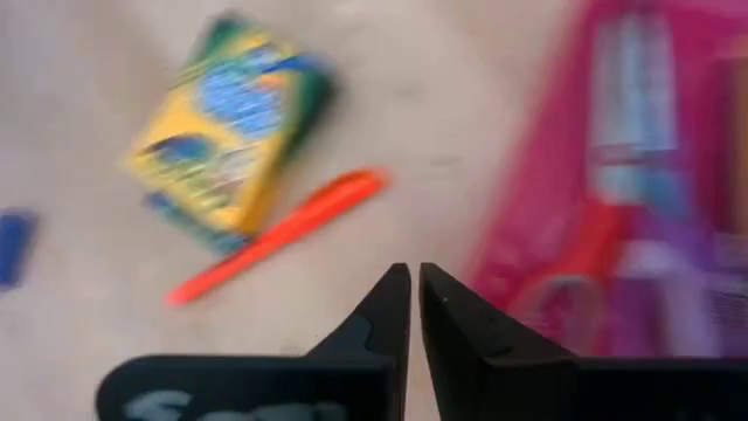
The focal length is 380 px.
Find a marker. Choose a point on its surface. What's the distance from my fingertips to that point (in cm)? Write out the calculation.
Where the fingertips would meet: at (413, 276), depth ≈ 10.9 cm
Marker: at (281, 234), depth ≈ 21.2 cm
Forward = object depth − fingertip depth = 21.2 − 10.9 = 10.3 cm
Right of the fingertips ≈ -6.4 cm
Down from the fingertips ≈ -0.6 cm
Straight-line distance = √(forward² + right² + down²) = √(10.3² + (-6.4)² + (-0.6)²) = 12.1 cm
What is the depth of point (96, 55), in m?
0.25
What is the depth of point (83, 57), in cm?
25.2
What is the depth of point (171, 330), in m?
0.22
